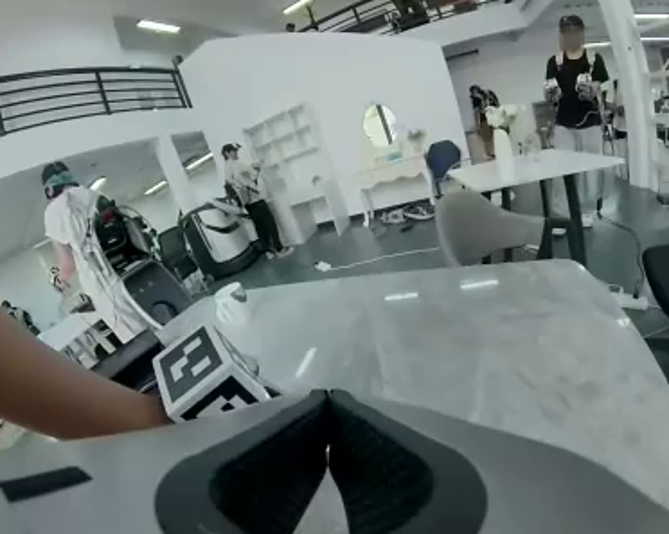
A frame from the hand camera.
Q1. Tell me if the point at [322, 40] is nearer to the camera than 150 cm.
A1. no

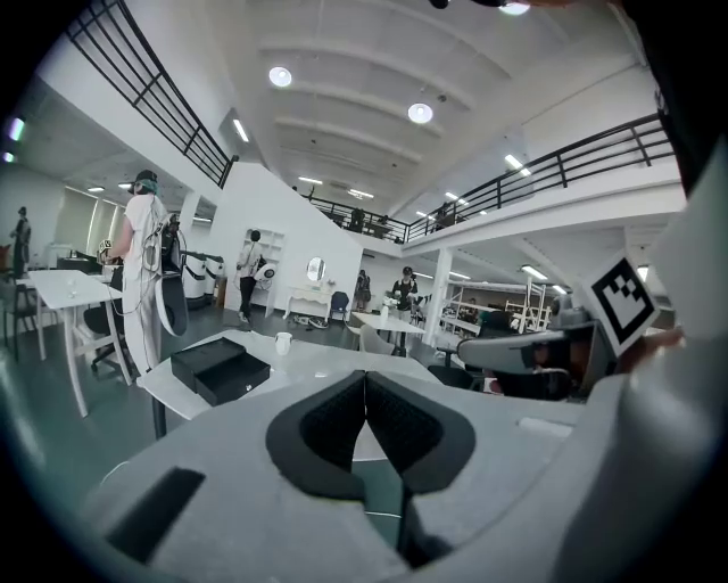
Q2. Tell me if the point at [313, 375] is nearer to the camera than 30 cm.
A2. no

